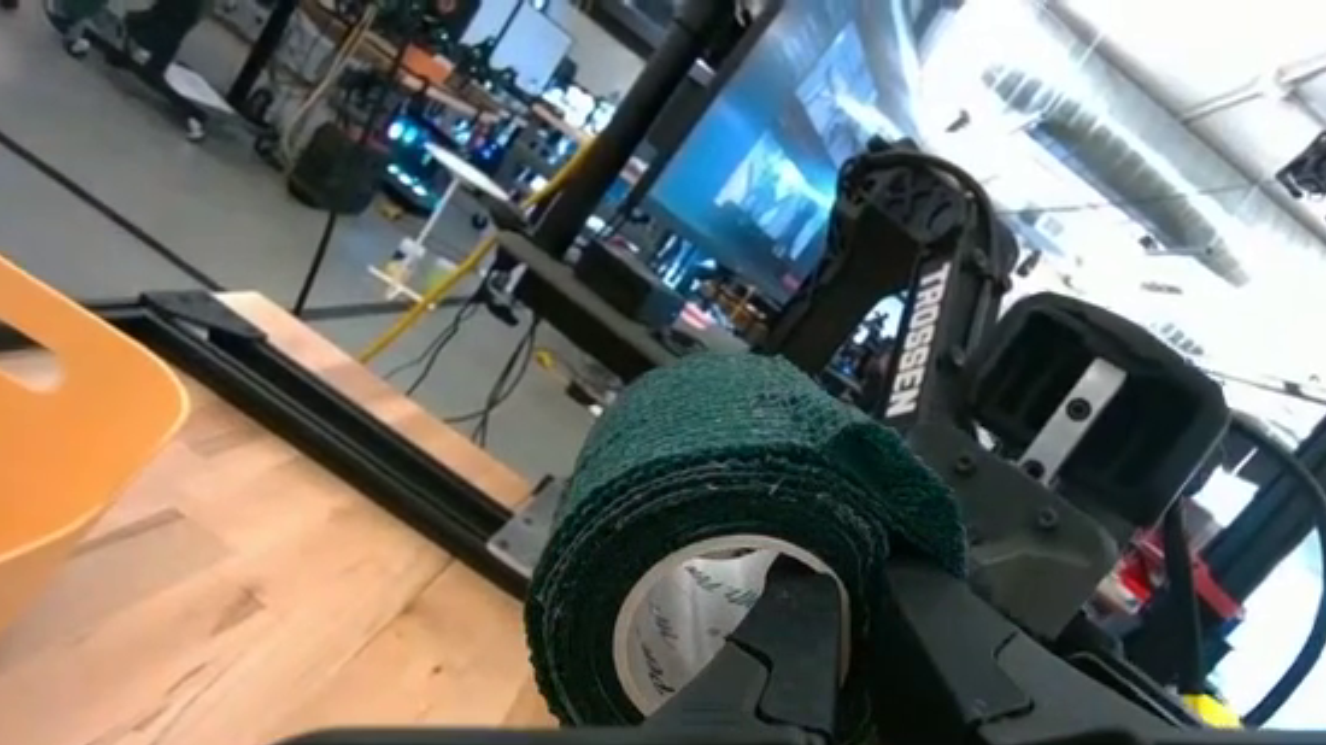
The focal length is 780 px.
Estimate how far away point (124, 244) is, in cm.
246.6
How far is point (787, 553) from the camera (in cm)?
9.6
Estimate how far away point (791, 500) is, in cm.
9.7
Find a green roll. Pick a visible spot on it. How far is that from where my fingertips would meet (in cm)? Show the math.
Where the fingertips would meet: pixel (838, 578), depth ≈ 11.0 cm
Green roll: pixel (729, 459), depth ≈ 9.7 cm
Forward = object depth − fingertip depth = 9.7 − 11.0 = -1.3 cm
Right of the fingertips ≈ -1.5 cm
Down from the fingertips ≈ -1.7 cm
Total distance = √(forward² + right² + down²) = √((-1.3)² + (-1.5)² + (-1.7)²) = 2.6 cm
